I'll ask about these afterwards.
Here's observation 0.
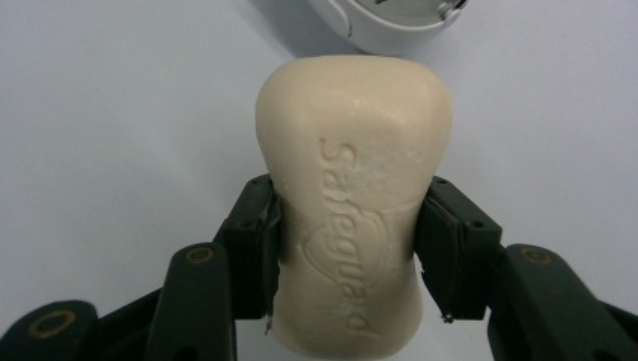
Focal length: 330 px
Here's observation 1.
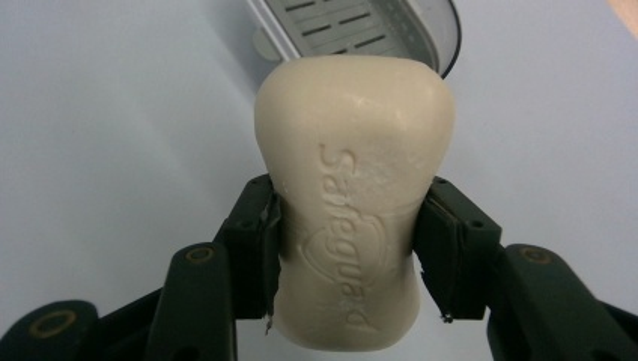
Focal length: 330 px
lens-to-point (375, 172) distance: 3.1 inches.
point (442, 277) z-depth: 3.1 inches.
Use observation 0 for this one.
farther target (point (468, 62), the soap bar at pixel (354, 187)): Point (468, 62).
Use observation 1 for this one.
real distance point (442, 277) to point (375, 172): 1.2 inches.
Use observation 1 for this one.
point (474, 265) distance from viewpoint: 2.8 inches.
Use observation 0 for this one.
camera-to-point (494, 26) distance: 8.5 inches.
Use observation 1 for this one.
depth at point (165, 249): 7.2 inches.
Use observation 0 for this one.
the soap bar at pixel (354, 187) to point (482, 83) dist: 6.8 inches.
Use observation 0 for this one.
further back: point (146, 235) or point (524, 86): Point (524, 86).
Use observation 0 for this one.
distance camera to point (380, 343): 3.7 inches.
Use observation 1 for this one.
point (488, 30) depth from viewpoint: 9.5 inches.
